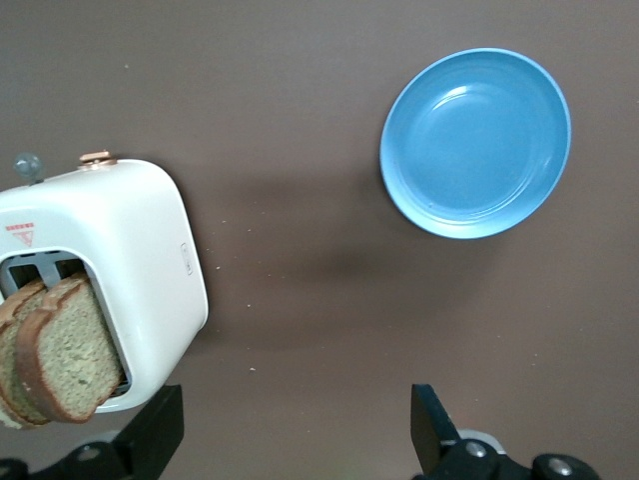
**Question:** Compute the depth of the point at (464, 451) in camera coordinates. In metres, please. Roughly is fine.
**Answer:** 0.10 m

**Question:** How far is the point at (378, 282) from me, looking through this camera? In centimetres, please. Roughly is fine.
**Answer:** 49 cm

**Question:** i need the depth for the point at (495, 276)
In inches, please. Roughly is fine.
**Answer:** 19 in

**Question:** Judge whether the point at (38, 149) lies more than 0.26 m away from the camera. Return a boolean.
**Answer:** true

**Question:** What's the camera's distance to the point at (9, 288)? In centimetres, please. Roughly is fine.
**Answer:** 34 cm

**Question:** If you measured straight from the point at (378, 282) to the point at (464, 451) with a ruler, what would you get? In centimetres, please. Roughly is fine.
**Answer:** 39 cm

